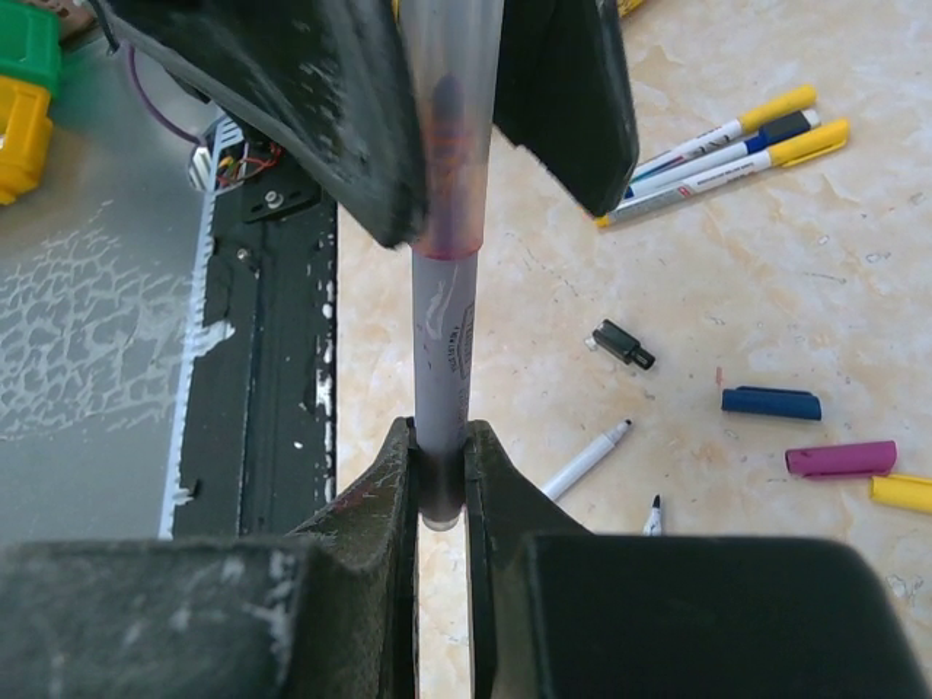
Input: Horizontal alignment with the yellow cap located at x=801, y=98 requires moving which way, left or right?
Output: right
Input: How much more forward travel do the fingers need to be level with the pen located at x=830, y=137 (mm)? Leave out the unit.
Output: 204
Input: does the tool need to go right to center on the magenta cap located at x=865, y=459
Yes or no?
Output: Yes
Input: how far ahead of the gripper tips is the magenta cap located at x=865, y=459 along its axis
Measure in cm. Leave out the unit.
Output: 4.0
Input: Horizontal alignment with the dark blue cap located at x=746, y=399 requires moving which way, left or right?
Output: right
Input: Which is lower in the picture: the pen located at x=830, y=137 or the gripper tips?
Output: The gripper tips
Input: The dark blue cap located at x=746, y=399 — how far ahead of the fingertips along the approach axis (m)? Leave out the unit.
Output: 0.076
